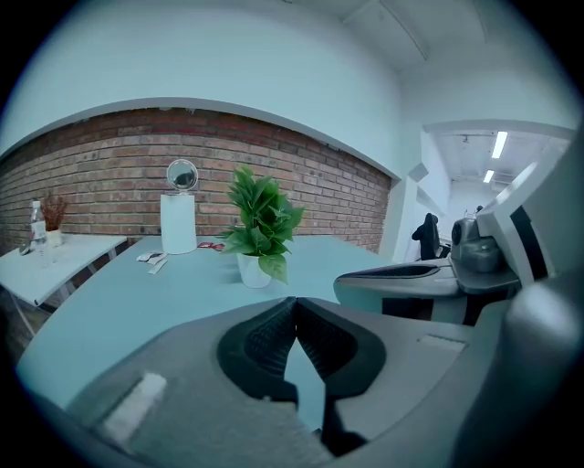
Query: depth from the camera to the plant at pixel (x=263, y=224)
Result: Approx. 276mm
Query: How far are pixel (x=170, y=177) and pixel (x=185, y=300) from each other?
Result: Approx. 493mm
